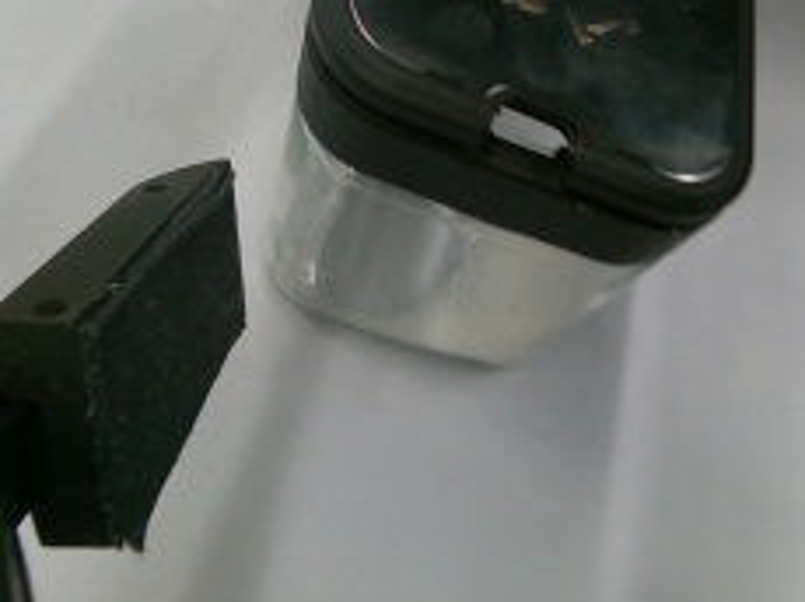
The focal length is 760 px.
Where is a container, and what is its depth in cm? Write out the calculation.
Location: (519, 134)
Opposite edges: (308, 32), (746, 178)
Apparent span = √((746 − 308)² + (178 − 32)²) = 462 px
Real span ≈ 7.2 cm
Depth = focal length × real span / apparent span = 760 × 7.2 / 462 = 11.8 cm
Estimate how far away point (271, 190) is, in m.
0.19
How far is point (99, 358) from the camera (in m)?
0.07
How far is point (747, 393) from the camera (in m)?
0.20
